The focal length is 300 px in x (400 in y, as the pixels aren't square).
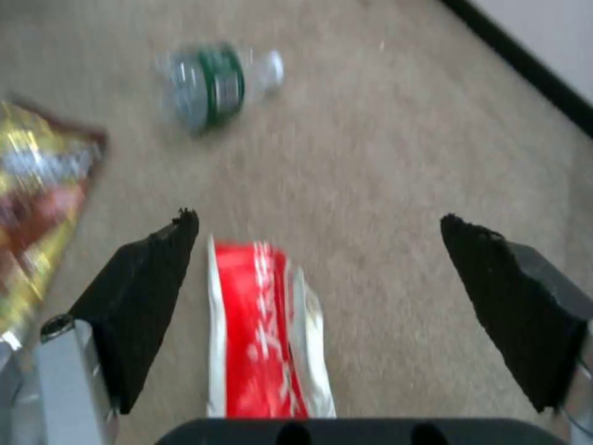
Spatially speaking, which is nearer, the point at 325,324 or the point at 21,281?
the point at 21,281

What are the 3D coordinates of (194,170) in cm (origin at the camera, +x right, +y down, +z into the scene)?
(-10.9, -4.2, 31.9)

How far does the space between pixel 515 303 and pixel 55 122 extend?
361mm

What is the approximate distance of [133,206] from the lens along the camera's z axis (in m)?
0.28

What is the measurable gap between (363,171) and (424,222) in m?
0.10

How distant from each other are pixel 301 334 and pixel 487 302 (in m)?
0.18

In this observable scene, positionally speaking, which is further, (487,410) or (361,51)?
(361,51)

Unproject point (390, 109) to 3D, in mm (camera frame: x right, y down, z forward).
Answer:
(167, -153, 536)

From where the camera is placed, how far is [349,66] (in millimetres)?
558

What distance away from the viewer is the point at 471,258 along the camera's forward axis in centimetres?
10.6

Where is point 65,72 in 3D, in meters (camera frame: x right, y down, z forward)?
(-0.249, -0.121, 0.320)

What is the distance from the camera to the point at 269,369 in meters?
0.23

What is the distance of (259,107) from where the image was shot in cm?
40.9

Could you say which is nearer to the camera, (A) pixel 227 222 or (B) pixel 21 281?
(B) pixel 21 281

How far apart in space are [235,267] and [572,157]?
87.2 cm

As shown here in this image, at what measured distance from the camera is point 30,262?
213 mm

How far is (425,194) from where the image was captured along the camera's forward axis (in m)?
0.45

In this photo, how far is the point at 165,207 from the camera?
0.29 meters

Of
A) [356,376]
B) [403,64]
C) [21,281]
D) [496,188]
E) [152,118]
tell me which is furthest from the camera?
[403,64]

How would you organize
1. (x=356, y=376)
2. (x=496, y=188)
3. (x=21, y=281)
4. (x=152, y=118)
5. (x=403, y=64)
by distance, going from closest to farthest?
(x=21, y=281)
(x=356, y=376)
(x=152, y=118)
(x=496, y=188)
(x=403, y=64)

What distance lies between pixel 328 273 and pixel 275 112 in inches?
7.56

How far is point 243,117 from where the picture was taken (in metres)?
0.39

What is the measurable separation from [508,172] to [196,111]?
1.900ft
